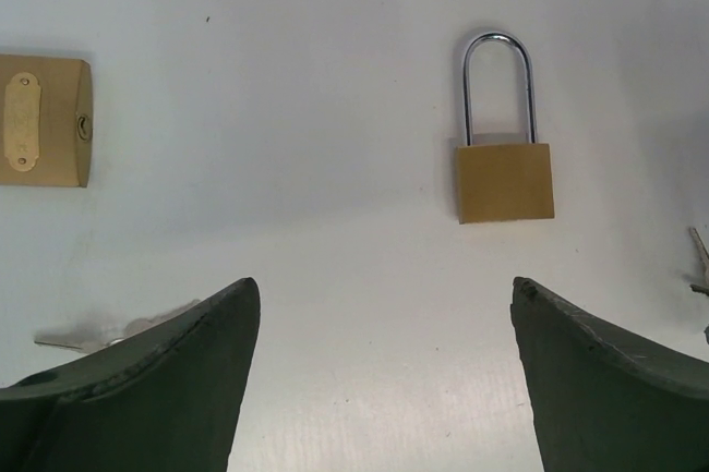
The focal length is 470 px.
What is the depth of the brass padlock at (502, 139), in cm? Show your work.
Actual span ≈ 11.7 cm
Opposite edges: (496, 31), (507, 220)
Apparent span = √((507 − 496)² + (220 − 31)²) = 189 px
Depth = focal length × actual span / apparent span = 470 × 11.7 / 189 = 29.1 cm
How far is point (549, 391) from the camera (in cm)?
11.5
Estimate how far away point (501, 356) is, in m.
0.285
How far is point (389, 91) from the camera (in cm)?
27.7
